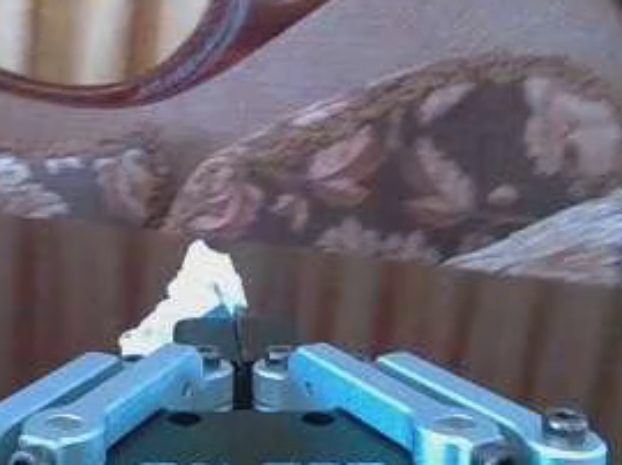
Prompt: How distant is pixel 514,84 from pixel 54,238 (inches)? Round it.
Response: approx. 43 in

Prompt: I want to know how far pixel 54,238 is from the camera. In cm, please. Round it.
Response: approx. 49 cm

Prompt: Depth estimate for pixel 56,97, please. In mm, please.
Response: approx. 1647 mm

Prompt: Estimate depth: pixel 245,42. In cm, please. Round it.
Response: approx. 168 cm

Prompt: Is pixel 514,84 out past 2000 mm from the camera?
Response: no

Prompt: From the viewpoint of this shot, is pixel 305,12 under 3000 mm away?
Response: yes

